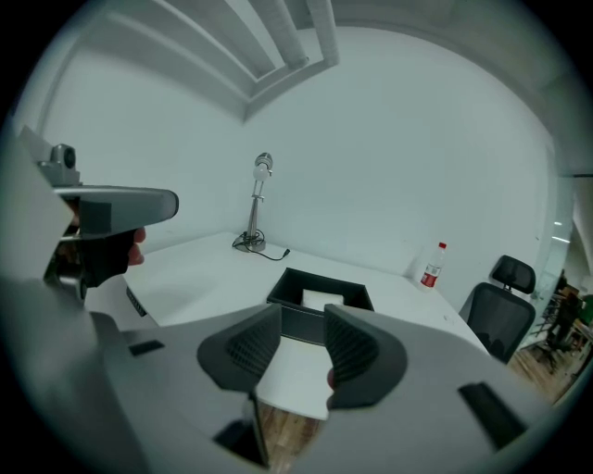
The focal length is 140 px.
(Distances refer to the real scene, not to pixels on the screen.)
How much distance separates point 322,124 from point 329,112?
7.8cm

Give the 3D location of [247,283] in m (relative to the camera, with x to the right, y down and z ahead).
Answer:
(-0.156, 0.148, 0.397)

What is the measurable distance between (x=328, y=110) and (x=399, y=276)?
911 millimetres

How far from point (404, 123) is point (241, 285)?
966 millimetres

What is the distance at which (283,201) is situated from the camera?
0.72 m

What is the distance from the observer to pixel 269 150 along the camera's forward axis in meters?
0.69

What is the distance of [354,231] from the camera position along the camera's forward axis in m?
0.64

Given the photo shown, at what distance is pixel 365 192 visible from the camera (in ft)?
1.94

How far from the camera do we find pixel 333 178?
2.051 ft

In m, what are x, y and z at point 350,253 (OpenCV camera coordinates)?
(0.252, 0.089, 0.661)

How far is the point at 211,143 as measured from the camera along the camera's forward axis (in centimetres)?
58.2

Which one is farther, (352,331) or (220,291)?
(220,291)

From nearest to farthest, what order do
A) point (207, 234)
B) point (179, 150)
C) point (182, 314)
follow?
point (182, 314)
point (179, 150)
point (207, 234)

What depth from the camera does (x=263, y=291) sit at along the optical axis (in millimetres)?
381

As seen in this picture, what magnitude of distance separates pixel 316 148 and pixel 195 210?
684 millimetres

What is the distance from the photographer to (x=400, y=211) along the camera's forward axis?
0.56 meters

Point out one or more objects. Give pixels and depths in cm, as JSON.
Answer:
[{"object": "tissue", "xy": [323, 299], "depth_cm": 29.1}]
